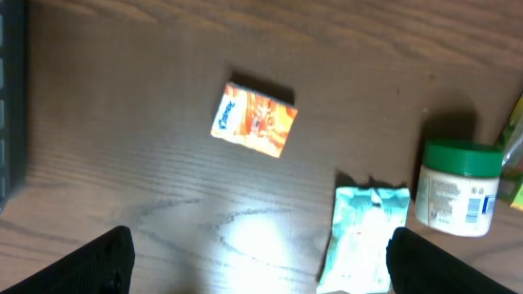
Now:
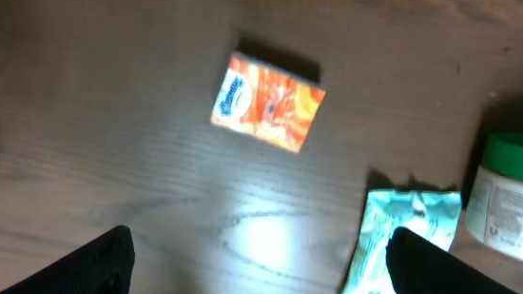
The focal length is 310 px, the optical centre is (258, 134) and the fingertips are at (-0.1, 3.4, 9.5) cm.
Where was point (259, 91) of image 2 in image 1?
[247, 110]
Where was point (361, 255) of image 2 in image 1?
[334, 242]
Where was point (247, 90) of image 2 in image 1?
[239, 110]
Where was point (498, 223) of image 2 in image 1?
[436, 207]
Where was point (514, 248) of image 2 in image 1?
[449, 226]
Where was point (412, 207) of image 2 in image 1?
[371, 200]
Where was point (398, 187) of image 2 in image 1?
[360, 185]
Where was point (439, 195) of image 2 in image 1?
[393, 190]
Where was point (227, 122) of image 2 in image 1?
[224, 135]
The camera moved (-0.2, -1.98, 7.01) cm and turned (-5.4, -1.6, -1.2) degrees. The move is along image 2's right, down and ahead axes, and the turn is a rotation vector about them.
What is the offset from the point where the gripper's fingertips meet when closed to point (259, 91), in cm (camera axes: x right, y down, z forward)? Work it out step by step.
Match in image 1: (247, 110)
Lens distortion: small
With the camera's turn undone = (247, 110) rotated by (5.4, 1.6, 1.2) degrees = (256, 80)
Shift in y = 80 − 91 = -11 px
Pixels from centre = 80 − 134 = -54 px
Depth = (focal length × move down − pixels from centre × move ahead) / shift = (310 × (-1.98) − (-54) × 7.01) / (-11) = (-613.8 − (-378.54)) / (-11) = -235.26 / (-11) = 21.4 cm
Right of the camera = (x − centre x) × depth / focal length = (259 − 258) × 21.4 / 310 = 0.1 cm
Down from the camera = (y − centre y) × depth / focal length = (91 − 134) × 21.4 / 310 = -3.0 cm
Offset = (right, down, depth) − fingertips = (0.1, -3.0, 21.4) − (-0.1, 3.4, 9.5) = (0.2, -6.4, 11.9) cm
Between the fingers? no
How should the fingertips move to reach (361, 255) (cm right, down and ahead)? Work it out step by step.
Match in image 1: (334, 242)
Lens distortion: small
With the camera's turn undone = (334, 242) rotated by (5.4, 1.6, 1.2) degrees = (339, 212)
Shift in y = 212 − 255 = -43 px
Pixels from centre = 212 − 134 = 78 px
Depth = (focal length × move down − pixels from centre × move ahead) / shift = (310 × (-1.98) − 78 × 7.01) / (-43) = (-613.8 − 546.78) / (-43) = -1160.58 / (-43) = 27.0 cm
Right of the camera = (x − centre x) × depth / focal length = (361 − 258) × 27.0 / 310 = 9.0 cm
Down from the camera = (y − centre y) × depth / focal length = (255 − 134) × 27.0 / 310 = 10.5 cm
Offset = (right, down, depth) − fingertips = (9.0, 10.5, 27.0) − (-0.1, 3.4, 9.5) = (9.1, 7.1, 17.5) cm
Between the fingers? no
